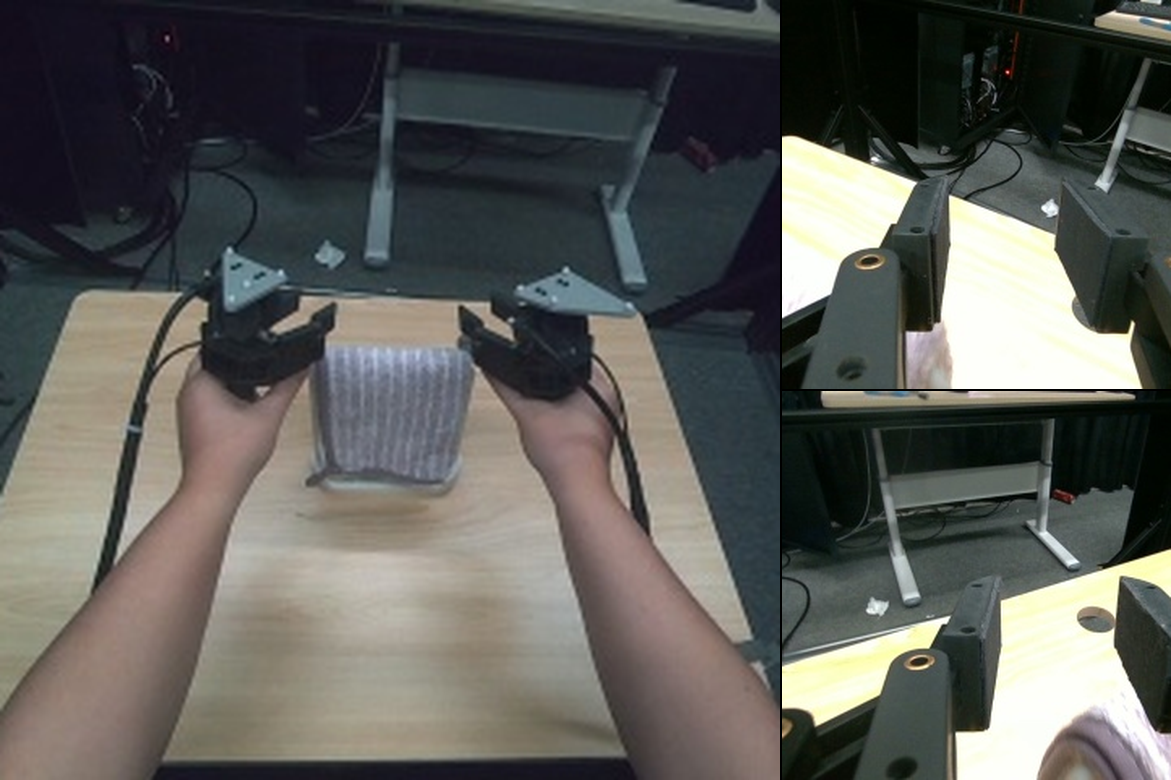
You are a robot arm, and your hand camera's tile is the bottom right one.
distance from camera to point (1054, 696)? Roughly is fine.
1 foot.
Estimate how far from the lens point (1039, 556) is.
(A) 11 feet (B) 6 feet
B
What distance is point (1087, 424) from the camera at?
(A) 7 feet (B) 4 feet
A
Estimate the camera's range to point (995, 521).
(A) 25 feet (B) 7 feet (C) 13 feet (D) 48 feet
B
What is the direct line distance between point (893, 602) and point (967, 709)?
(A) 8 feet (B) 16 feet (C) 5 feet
C
